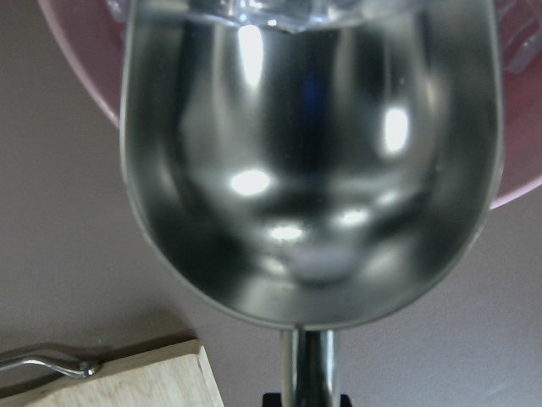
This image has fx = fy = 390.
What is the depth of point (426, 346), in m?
0.246
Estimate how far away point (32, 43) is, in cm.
19.9
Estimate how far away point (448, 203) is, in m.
0.108
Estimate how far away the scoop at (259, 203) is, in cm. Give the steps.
True size ≈ 9.4 cm
Endpoints: (131, 203), (489, 203)
Size in pixels = 489 − 131 = 358 px
Distance from the camera = focal length × true size ÷ size in pixels = 390 × 9.4 ÷ 358 = 10.2 cm
